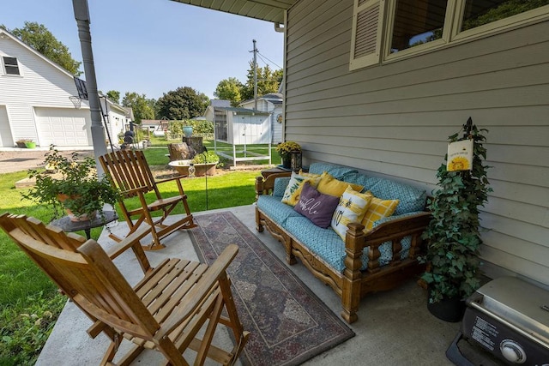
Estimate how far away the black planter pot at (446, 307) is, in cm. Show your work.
Edge pixels: (427, 309), (464, 309)
Actual size ≈ 26.4 cm
Size in the image = 464 − 427 = 37 px
Focal length ≈ 240 px
Distance from the camera = focal length × actual size ÷ size in the image = 240 × 26.4 ÷ 37 = 171.2 cm
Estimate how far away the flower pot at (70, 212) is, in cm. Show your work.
Edge pixels: (58, 194), (88, 220)
Actual size ≈ 33.9 cm
Size in the image = √((88 − 58)² + (220 − 194)²) = 40 px
Distance from the camera = focal length × actual size ÷ size in the image = 240 × 33.9 ÷ 40 = 203.4 cm
